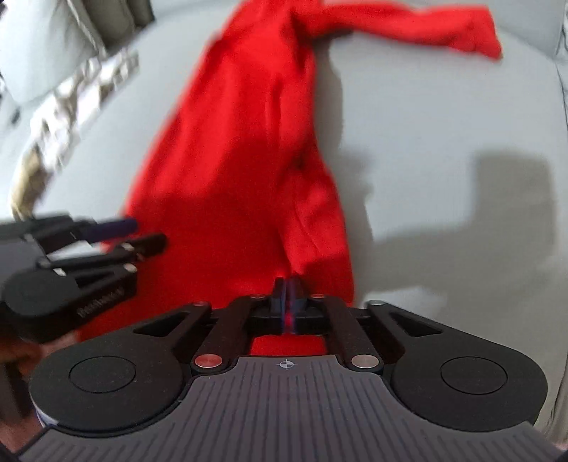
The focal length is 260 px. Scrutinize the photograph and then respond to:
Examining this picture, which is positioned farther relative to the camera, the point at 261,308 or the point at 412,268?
the point at 412,268

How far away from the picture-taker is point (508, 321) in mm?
154

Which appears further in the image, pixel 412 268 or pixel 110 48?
pixel 110 48

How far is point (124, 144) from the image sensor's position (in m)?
0.31

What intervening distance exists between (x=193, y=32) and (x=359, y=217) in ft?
1.53

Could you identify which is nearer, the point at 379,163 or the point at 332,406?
the point at 332,406

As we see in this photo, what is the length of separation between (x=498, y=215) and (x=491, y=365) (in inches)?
7.63

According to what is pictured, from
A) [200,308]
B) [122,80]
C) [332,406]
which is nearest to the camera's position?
[332,406]

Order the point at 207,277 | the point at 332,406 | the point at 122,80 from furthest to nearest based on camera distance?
the point at 122,80 > the point at 207,277 > the point at 332,406

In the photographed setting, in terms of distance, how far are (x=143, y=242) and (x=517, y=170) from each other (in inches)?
13.42

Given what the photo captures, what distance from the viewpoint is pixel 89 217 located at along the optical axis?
279 mm

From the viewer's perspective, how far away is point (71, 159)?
337mm

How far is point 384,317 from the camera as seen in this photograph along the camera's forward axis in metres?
0.08

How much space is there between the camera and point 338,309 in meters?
0.09

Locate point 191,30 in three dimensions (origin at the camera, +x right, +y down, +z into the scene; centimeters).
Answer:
(-19.4, -38.4, 38.5)

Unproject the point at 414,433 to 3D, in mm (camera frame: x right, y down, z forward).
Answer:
(22, 37, 34)

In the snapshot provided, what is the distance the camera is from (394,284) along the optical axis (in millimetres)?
188

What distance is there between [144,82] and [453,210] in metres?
0.48

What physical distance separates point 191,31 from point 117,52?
0.779 feet

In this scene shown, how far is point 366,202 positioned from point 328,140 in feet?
0.23

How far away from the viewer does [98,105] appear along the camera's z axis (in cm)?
34.2

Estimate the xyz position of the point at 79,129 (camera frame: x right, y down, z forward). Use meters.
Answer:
(-0.386, -0.180, 0.345)

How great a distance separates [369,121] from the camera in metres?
0.24
